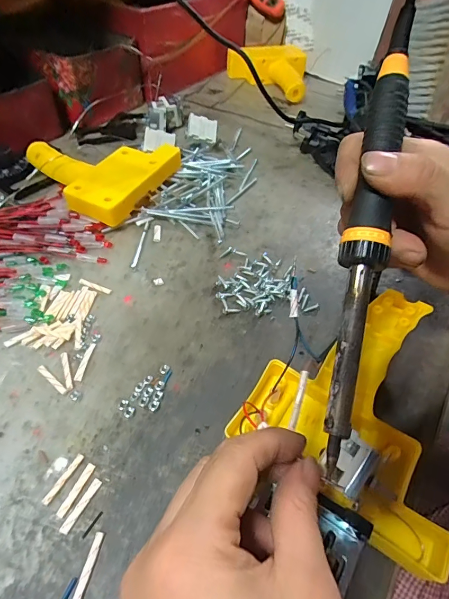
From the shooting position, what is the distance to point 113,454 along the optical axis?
23.1cm

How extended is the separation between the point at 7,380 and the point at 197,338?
136 mm

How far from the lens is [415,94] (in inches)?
21.42

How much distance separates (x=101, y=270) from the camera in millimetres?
337

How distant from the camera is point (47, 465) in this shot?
0.226m

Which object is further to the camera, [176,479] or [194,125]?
[194,125]

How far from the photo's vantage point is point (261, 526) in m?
0.161

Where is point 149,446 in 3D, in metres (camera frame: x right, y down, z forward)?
(-0.047, 0.092, 0.236)

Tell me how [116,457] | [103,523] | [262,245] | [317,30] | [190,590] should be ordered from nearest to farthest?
[190,590]
[103,523]
[116,457]
[262,245]
[317,30]

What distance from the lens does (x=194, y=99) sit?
1.944ft

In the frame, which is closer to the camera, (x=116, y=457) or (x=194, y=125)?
(x=116, y=457)

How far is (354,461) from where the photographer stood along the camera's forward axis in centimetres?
18.6

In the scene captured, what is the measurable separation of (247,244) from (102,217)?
5.65 inches

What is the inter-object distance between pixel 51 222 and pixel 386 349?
1.009 feet

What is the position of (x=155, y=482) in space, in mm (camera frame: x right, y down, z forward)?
(-41, 108, 222)

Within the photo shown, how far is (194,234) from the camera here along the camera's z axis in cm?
37.3

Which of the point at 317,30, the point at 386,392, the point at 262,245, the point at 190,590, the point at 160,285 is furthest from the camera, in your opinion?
the point at 317,30

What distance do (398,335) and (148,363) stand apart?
177mm

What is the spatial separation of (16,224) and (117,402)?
0.677 feet

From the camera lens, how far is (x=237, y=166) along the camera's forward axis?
0.446 metres

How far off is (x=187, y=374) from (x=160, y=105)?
0.374 meters

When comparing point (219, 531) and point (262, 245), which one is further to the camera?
point (262, 245)

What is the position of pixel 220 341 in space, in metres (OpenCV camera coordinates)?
(-0.003, 0.033, 0.291)
